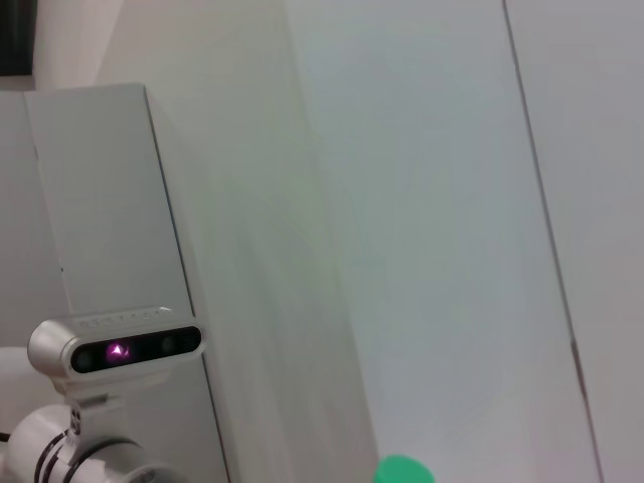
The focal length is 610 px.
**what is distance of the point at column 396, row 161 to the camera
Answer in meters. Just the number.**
0.705

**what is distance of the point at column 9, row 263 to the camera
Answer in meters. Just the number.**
1.913

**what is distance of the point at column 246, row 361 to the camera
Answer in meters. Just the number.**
1.710

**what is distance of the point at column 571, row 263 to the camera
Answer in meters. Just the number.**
0.519

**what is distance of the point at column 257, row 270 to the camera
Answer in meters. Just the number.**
1.505

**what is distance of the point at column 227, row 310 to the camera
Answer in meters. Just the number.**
1.756

